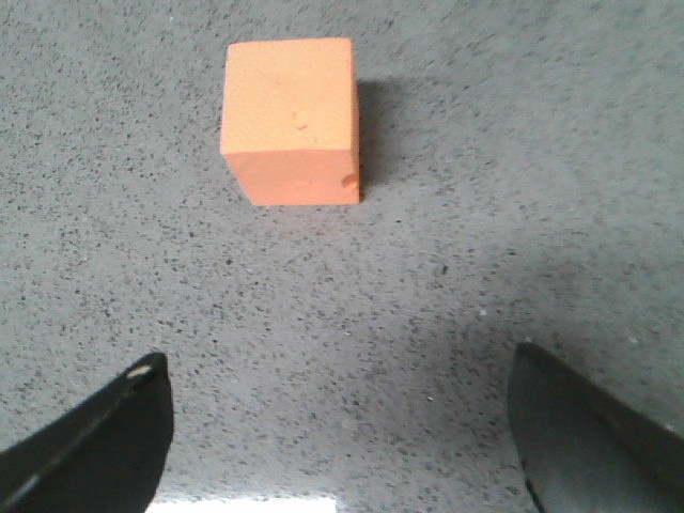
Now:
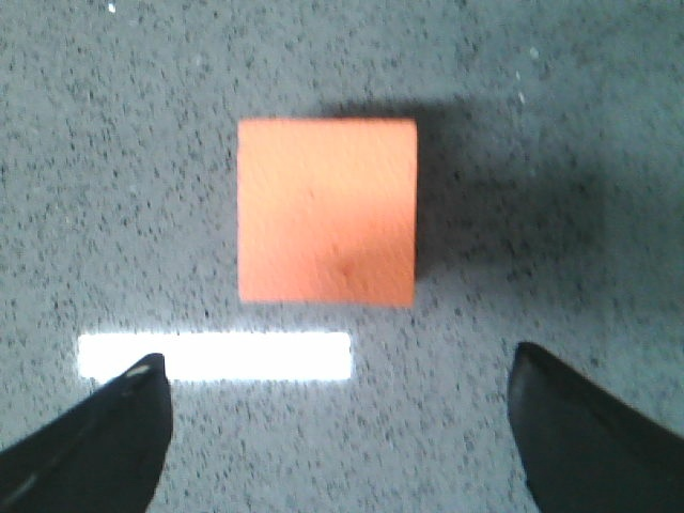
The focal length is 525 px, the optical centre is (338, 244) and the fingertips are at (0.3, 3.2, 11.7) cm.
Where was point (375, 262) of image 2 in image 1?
[323, 121]
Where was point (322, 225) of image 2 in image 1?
[285, 101]
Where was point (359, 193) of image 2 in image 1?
[311, 79]
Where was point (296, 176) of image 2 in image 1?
[267, 72]
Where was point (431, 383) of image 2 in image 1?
[379, 278]
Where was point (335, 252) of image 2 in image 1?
[293, 117]
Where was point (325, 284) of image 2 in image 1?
[285, 137]
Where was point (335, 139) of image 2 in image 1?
[294, 49]
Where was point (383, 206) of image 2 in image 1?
[328, 86]
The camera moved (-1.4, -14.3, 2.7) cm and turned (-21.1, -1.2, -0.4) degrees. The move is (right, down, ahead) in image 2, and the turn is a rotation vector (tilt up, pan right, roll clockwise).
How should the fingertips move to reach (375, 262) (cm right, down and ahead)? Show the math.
In image 1: (323, 121)
Lens distortion: small
Without the rotation = (323, 121) rotated by (21.1, 1.2, 0.4) degrees = (334, -114)
Shift in y = -114 − 262 = -376 px
Pixels from centre = -114 − 244 = -358 px
Depth = (focal length × move down − pixels from centre × move ahead) / shift = (525 × (-14.3) − (-358) × 2.7) / (-376) = (-7507.5 − (-966.6)) / (-376) = -6540.9 / (-376) = 17.4 cm
Right of the camera = (x − centre x) × depth / focal length = (375 − 338) × 17.4 / 525 = 1.2 cm
Down from the camera = (y − centre y) × depth / focal length = (262 − 244) × 17.4 / 525 = 0.6 cm
From the fingertips = (right, down, depth) − fingertips = (1.2, 0.6, 17.4) − (0.3, 3.2, 11.7) = (0.9, -2.6, 5.7) cm
Between the fingers? no
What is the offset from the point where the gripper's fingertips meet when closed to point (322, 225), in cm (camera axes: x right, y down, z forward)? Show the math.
In image 1: (285, 101)
Lens distortion: small
Without the rotation = (285, 101) rotated by (21.1, 1.2, 0.4) degrees = (289, -142)
Shift in y = -142 − 225 = -367 px
Pixels from centre = -142 − 244 = -386 px
Depth = (focal length × move down − pixels from centre × move ahead) / shift = (525 × (-14.3) − (-386) × 2.7) / (-367) = (-7507.5 − (-1042.2)) / (-367) = -6465.3 / (-367) = 17.6 cm
Right of the camera = (x − centre x) × depth / focal length = (322 − 338) × 17.6 / 525 = -0.5 cm
Down from the camera = (y − centre y) × depth / focal length = (225 − 244) × 17.6 / 525 = -0.6 cm
From the fingertips = (right, down, depth) − fingertips = (-0.5, -0.6, 17.6) − (0.3, 3.2, 11.7) = (-0.8, -3.8, 5.9) cm
Between the fingers? no
